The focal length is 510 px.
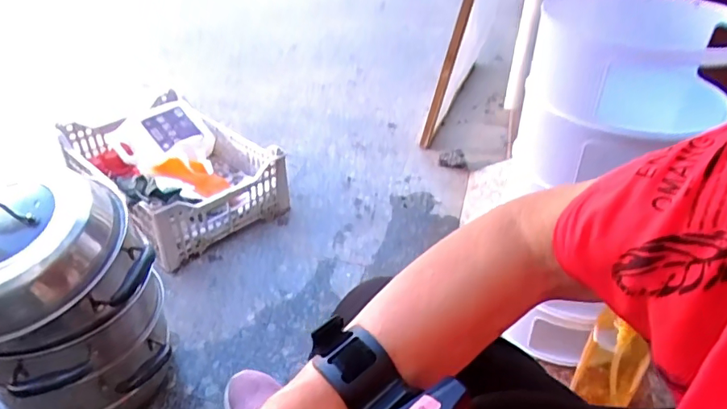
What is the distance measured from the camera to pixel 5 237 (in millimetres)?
627

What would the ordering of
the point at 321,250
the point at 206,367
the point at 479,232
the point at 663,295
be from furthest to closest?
the point at 321,250, the point at 206,367, the point at 479,232, the point at 663,295

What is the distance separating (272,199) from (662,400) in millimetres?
877

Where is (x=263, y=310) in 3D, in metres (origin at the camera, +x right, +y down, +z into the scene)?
(-0.199, 0.212, 1.019)

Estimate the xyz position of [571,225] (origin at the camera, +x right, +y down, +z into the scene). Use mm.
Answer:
(123, 13, 302)

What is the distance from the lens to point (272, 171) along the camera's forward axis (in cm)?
120.1

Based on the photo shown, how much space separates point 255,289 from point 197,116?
1.725ft

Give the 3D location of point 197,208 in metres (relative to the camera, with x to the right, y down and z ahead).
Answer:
(-0.352, 0.008, 1.080)

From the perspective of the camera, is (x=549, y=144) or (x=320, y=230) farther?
(x=320, y=230)

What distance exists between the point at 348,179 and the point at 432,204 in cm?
24.9

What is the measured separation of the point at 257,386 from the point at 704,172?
66.5 cm

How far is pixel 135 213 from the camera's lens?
3.536 feet

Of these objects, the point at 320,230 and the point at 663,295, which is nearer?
the point at 663,295

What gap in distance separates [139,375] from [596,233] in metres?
0.657

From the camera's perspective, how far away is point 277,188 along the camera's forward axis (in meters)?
1.241

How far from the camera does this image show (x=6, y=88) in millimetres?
1602

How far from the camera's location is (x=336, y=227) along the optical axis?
4.088 ft

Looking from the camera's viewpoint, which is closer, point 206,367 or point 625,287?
point 625,287

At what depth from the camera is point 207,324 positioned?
3.163 feet

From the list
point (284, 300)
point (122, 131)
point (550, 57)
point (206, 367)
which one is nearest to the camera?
point (550, 57)

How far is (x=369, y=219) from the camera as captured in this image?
1283 millimetres

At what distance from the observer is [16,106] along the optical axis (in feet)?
4.887

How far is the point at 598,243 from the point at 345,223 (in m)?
0.988
